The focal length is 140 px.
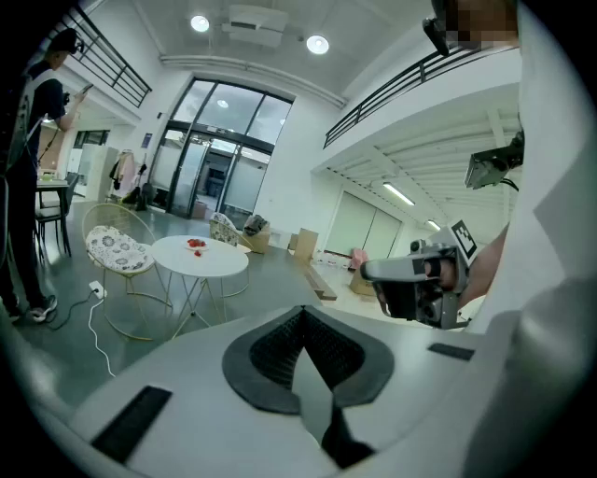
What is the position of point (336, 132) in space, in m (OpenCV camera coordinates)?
(0.969, -2.799, 3.150)

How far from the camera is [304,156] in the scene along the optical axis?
147.10 inches

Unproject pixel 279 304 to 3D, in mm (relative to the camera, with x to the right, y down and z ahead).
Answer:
(-229, 762, 1509)

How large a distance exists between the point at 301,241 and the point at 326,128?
358.8 centimetres

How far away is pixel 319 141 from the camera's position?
3.714 meters

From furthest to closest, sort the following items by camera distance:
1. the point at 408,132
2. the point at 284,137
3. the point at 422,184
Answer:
the point at 284,137 > the point at 422,184 > the point at 408,132

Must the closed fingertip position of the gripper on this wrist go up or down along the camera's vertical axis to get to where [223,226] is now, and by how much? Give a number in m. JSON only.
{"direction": "up", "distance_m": 0.156}

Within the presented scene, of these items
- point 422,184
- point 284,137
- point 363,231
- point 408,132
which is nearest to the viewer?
point 408,132

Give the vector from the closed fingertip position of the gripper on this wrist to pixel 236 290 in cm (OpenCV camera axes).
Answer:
(-72.5, 54.8, 136.3)

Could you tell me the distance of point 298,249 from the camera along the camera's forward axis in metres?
4.193

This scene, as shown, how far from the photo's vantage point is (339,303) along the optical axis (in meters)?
2.450

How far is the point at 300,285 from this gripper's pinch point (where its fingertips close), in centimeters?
218.8

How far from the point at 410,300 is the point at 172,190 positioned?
5.014m

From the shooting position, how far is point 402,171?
235.4 cm

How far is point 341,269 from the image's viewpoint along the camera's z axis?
4.685 meters

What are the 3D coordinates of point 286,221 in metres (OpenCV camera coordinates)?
(-0.367, -0.473, 4.044)

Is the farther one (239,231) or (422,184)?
(239,231)

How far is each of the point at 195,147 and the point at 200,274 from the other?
180.84 inches

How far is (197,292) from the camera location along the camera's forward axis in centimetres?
115.5

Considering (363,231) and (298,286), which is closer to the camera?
(298,286)

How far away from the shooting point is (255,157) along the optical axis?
368.7 centimetres

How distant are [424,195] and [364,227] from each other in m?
2.459

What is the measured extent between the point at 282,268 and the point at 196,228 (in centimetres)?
244.4

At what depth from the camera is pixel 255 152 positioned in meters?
3.654

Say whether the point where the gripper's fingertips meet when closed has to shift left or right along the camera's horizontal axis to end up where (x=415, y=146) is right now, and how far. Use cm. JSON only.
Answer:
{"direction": "right", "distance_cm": 175.6}

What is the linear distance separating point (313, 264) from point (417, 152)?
11.849 feet
